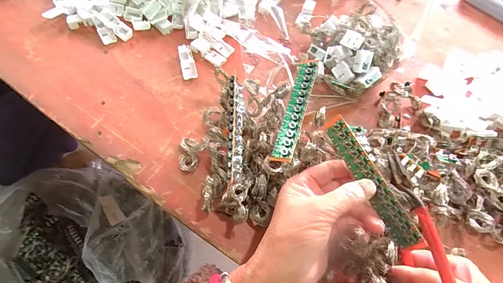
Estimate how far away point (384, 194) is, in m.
0.246
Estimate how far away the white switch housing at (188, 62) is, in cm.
39.8
